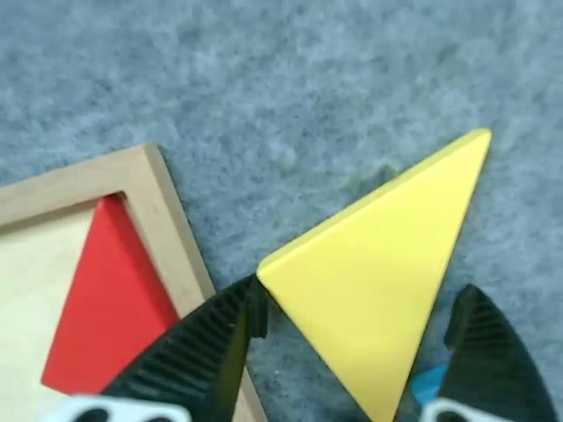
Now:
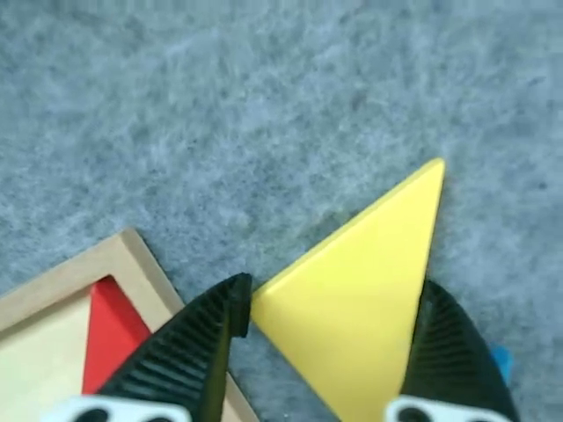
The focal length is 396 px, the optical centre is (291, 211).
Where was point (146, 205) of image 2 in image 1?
[176, 121]
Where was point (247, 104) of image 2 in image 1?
[324, 29]
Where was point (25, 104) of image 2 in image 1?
out of view
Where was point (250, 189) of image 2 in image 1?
[301, 126]
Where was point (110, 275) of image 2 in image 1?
[121, 192]
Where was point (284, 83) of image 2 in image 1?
[371, 16]
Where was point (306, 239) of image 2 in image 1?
[348, 194]
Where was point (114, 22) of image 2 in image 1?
out of view
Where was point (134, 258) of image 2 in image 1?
[155, 177]
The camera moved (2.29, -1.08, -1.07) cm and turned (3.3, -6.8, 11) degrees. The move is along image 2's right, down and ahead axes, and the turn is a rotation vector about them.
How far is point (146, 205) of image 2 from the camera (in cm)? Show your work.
Match in image 1: (176, 121)
Lens distortion: small
With the camera's turn undone = (176, 121) rotated by (-3.3, 6.8, -11) degrees = (214, 165)
Parallax in x = 214 - 146 = 68 px
Pixels from centre = 214 - 291 = -77 px
Depth = (focal length × move right - pixels from centre × move ahead) / parallax = (396 × 2.29 - (-77) × (-1.07)) / 68 = (906.84 - 82.39) / 68 = 824.45 / 68 = 12.1 cm
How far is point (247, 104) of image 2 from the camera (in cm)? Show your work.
Match in image 1: (324, 29)
Lens distortion: small
With the camera's turn undone = (324, 29) rotated by (-3.3, 6.8, -11) degrees = (337, 47)
Parallax in x = 337 - 247 = 90 px
Pixels from centre = 337 - 291 = 46 px
Depth = (focal length × move right - pixels from centre × move ahead) / parallax = (396 × 2.29 - 46 × (-1.07)) / 90 = (906.84 - (-49.22)) / 90 = 956.06 / 90 = 10.6 cm
